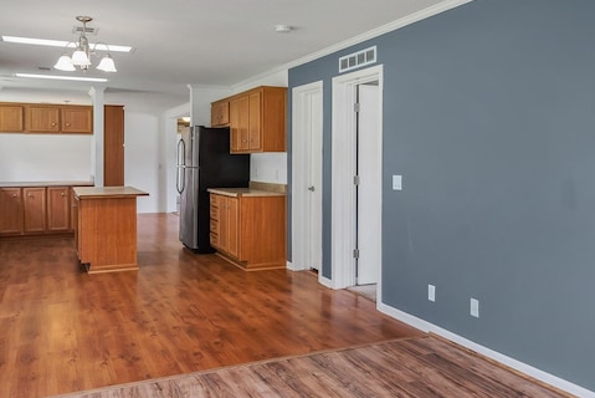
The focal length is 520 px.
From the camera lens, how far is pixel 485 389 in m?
2.88

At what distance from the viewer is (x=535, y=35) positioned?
2.94m

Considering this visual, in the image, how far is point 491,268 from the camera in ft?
10.8

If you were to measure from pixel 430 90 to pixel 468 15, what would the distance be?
58 centimetres

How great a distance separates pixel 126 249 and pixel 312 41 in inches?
122

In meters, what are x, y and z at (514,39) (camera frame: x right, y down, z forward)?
(1.31, -0.96, 3.07)

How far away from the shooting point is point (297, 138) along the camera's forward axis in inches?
226

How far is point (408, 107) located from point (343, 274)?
75.4 inches

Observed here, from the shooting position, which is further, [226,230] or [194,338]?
[226,230]

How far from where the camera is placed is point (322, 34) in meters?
4.47

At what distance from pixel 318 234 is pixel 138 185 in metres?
6.61

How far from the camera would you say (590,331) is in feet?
8.93

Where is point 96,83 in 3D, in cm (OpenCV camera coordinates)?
(-291, -166, 740)

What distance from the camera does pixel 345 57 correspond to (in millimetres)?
4771

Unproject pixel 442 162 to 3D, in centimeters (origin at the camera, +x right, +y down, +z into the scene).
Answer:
(103, -26, 365)

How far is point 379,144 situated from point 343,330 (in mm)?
1524

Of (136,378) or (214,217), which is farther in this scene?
(214,217)

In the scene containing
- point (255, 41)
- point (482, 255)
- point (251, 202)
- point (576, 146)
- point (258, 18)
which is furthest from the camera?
point (251, 202)

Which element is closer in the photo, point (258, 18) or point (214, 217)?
point (258, 18)

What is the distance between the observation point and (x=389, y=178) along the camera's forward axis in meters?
4.20

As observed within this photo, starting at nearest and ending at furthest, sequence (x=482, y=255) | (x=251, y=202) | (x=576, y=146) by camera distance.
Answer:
(x=576, y=146)
(x=482, y=255)
(x=251, y=202)

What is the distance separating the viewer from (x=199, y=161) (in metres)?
6.77

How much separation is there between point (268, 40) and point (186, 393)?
3152 millimetres
